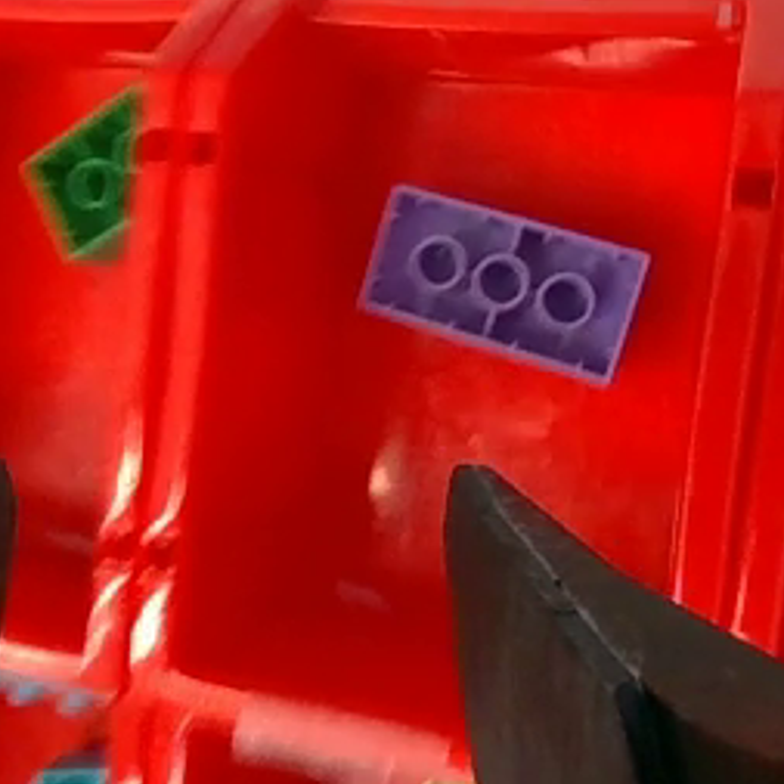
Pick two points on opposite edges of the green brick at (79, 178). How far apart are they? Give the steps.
Physical span ≈ 3.9 cm
Edge pixels: (71, 261), (85, 119)
Apparent span = √((85 − 71)² + (261 − 119)²) = 143 px
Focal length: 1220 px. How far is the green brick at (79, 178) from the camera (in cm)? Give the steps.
Depth = focal length × physical span / apparent span = 1220 × 3.9 / 143 = 33.3 cm
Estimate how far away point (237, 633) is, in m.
0.285
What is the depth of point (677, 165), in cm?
29.5
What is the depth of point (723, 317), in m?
0.223
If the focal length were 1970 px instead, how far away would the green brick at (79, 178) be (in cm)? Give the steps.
Depth = focal length × physical span / apparent span = 1970 × 3.9 / 143 = 53.7 cm
